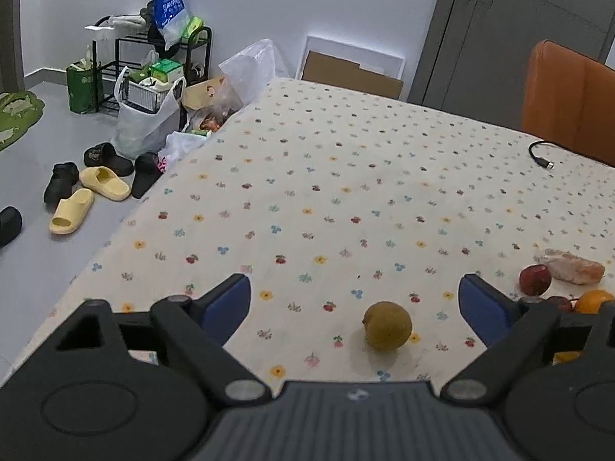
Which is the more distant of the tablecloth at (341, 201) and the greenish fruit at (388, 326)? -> the tablecloth
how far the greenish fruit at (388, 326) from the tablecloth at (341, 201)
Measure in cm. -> 13.8 centimeters
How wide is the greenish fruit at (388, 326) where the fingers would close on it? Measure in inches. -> 1.0 inches
